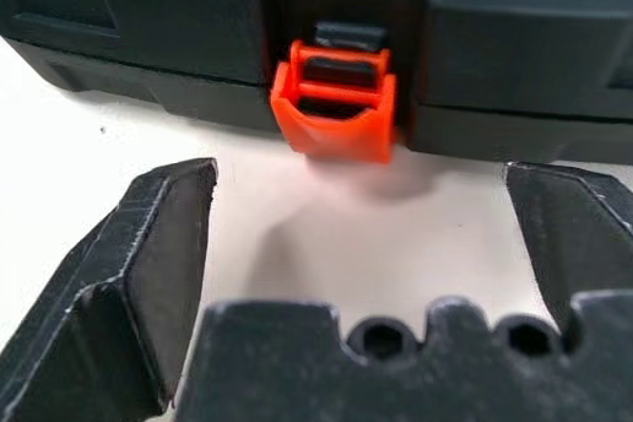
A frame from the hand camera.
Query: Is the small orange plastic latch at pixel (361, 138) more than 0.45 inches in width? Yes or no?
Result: yes
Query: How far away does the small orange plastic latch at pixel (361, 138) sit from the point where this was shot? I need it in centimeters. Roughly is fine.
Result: 11 centimeters
